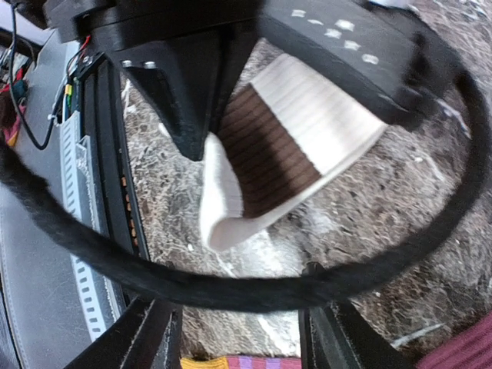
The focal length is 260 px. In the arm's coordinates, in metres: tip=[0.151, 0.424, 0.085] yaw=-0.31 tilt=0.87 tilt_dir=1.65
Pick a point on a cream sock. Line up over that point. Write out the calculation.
Cream sock: at (269, 147)
Going straight down, the gripper lands at: (295, 257)
Gap right in the image ≈ -0.013 m
Gap up in the image ≈ 0.065 m
Image right, in the arm's axes = (cos(yaw), sin(yaw)) = (cos(-0.31), sin(-0.31)) = (0.952, -0.305)
Image up, in the arm's axes = (-sin(yaw), cos(yaw)) = (0.305, 0.952)
Move = gap right * image right + gap up * image up = -0.013 * (0.952, -0.305) + 0.065 * (0.305, 0.952) = (0.007, 0.066) m
New position = tip + move = (0.151, 0.424) + (0.007, 0.066) = (0.158, 0.490) m
Distance to move = sqrt(0.007^2 + 0.066^2) = 0.066 m
Lined up before the move (within 0.02 m)? 0.066 >= 0.02, so no
